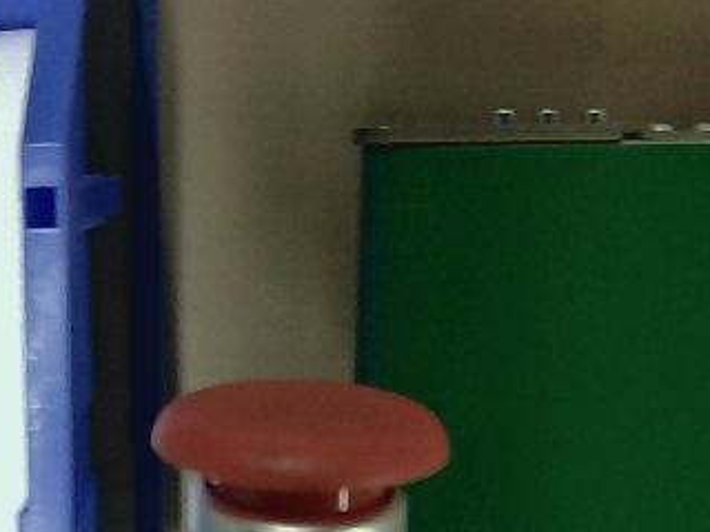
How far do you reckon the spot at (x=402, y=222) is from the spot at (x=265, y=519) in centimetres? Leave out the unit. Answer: 20
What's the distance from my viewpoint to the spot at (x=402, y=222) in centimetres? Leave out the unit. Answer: 33
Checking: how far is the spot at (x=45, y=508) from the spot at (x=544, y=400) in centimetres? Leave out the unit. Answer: 17
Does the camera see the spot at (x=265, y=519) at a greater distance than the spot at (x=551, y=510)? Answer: No.
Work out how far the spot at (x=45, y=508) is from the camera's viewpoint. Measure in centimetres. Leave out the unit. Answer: 27
